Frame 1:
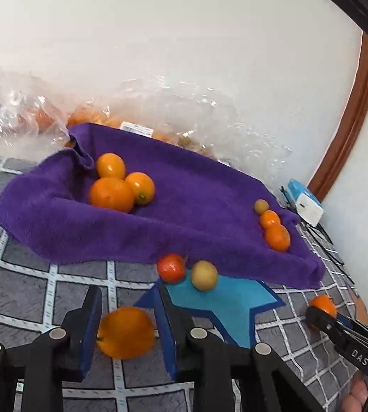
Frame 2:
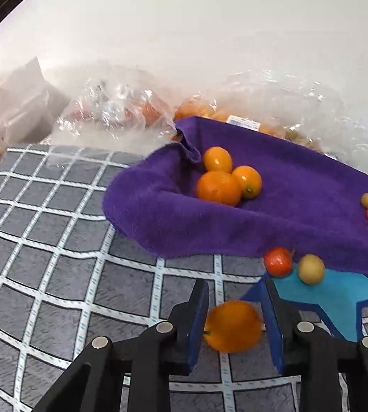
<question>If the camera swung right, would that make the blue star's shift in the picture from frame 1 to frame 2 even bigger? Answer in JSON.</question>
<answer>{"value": "no"}</answer>
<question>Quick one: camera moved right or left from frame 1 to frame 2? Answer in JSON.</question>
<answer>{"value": "left"}</answer>
